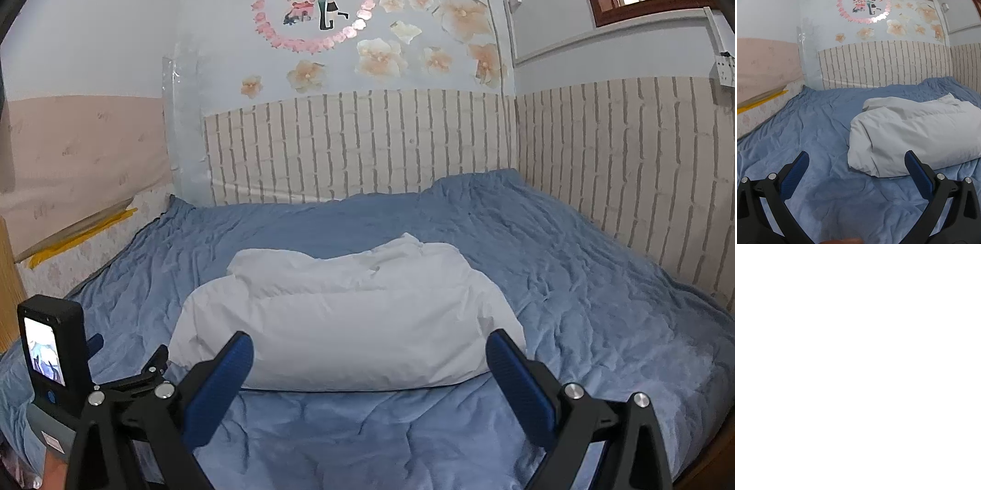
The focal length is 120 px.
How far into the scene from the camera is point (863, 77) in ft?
4.727

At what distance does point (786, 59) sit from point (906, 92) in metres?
1.400

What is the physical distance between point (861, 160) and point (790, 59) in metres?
1.504

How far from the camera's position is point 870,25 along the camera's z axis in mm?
1105

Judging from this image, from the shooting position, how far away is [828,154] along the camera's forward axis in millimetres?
363

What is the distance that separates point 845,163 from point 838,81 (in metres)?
1.382

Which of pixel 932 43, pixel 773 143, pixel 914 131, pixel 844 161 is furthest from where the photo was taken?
pixel 932 43

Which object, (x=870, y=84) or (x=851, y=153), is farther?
(x=870, y=84)

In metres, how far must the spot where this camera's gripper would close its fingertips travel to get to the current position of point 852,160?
0.086

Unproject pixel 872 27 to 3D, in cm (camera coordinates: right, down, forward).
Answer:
(18.8, -119.8, 111.6)

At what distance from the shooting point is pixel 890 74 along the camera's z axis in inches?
53.70

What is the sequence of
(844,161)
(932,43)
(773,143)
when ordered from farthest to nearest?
(932,43) → (773,143) → (844,161)

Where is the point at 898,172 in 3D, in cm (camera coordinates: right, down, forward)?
(7.8, 10.0, 20.5)

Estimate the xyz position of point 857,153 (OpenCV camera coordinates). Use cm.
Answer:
(-0.3, 6.0, 21.3)

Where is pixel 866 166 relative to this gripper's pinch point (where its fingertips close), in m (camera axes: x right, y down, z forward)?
(0.020, 0.053, 0.079)

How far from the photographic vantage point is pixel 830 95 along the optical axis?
126.3 cm

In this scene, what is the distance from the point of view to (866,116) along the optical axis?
0.894ft

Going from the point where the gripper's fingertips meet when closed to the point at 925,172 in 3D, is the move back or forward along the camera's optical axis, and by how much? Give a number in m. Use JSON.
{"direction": "back", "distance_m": 0.065}

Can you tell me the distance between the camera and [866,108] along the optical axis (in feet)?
1.357

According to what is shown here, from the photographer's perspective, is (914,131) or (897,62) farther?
(897,62)

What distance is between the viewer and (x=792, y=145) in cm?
42.6

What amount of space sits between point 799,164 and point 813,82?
5.543 ft

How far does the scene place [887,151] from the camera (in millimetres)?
208

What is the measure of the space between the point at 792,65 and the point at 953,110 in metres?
1.590

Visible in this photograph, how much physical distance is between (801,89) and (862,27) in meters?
1.171

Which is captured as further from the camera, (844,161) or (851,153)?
(844,161)

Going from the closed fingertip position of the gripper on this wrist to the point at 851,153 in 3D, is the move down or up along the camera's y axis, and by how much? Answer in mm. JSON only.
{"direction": "down", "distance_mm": 26}
